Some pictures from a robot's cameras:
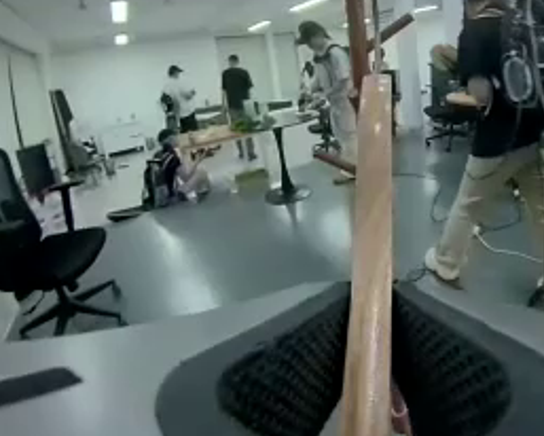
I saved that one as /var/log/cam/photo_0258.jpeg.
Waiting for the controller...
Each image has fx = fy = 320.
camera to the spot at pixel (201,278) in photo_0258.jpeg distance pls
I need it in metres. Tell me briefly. Estimated at 2.27 m.
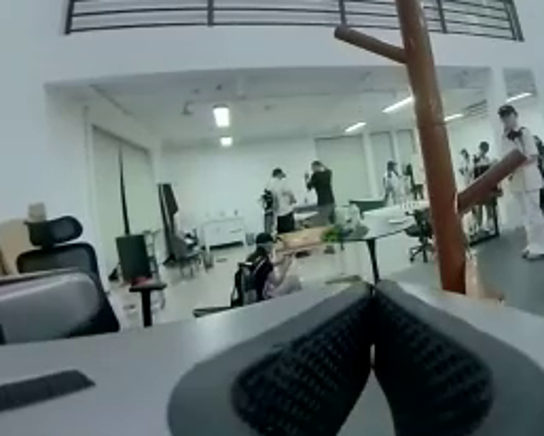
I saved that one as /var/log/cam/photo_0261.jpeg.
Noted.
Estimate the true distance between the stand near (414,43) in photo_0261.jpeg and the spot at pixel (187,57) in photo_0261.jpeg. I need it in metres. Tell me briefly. Around 3.38 m.
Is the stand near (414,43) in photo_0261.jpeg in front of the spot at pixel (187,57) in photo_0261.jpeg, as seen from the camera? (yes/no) yes
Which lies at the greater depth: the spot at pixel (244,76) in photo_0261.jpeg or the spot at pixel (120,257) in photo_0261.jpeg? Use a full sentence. The farther one is the spot at pixel (120,257) in photo_0261.jpeg.
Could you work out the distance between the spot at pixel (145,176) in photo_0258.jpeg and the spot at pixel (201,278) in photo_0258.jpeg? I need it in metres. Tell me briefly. I'd say 1.78 m.
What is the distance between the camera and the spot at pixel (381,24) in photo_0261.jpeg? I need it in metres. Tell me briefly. Estimated at 3.37 m.
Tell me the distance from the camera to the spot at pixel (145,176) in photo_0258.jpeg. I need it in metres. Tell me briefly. 3.57 m from the camera.
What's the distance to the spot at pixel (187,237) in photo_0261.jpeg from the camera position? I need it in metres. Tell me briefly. Its depth is about 6.50 m.
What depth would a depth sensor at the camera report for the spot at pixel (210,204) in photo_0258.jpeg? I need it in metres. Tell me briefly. Close to 3.46 m.
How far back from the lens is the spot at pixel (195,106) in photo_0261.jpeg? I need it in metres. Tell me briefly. Roughly 4.49 m from the viewpoint.
